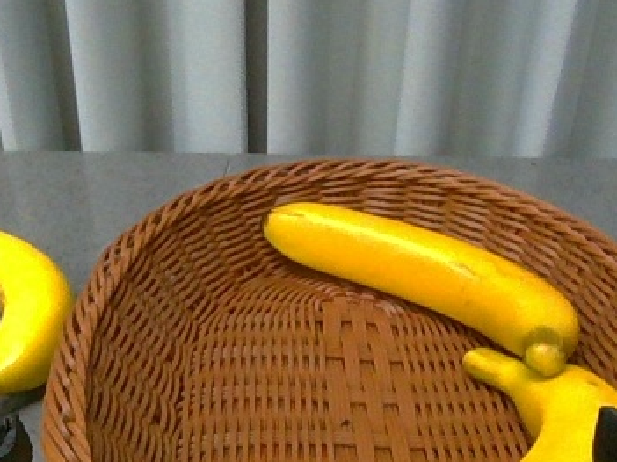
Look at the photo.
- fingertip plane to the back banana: 23.8 cm
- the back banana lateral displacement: right by 8.7 cm
